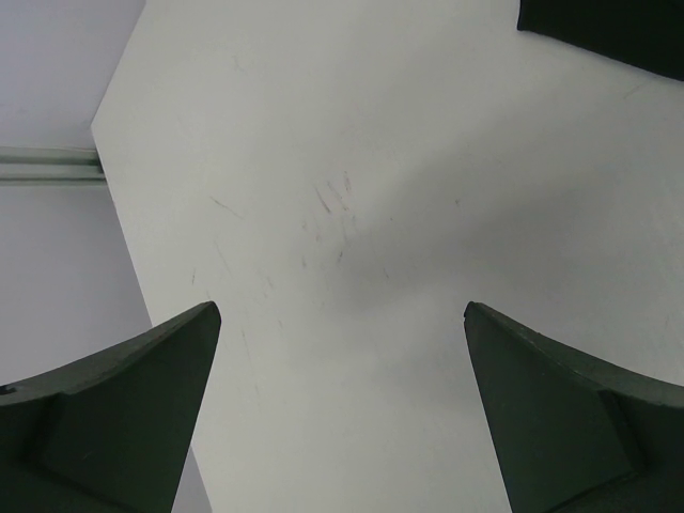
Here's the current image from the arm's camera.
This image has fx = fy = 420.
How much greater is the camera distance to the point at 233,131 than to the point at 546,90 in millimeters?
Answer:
Close to 126 mm.
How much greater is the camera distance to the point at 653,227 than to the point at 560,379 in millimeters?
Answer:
Close to 47 mm.
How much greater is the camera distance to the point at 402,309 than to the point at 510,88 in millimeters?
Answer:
Close to 48 mm.
